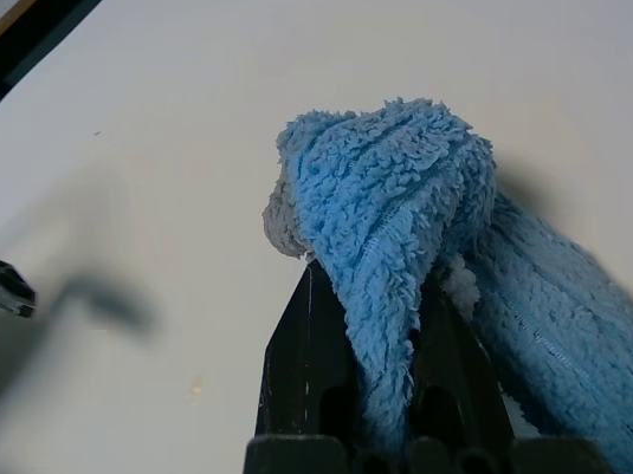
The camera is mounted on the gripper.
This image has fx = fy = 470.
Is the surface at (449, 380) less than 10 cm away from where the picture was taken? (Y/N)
Y
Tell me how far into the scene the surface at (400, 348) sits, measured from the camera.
about 8.4 cm
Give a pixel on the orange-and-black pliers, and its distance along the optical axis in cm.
not visible
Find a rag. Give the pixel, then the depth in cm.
(393, 188), 9.6 cm
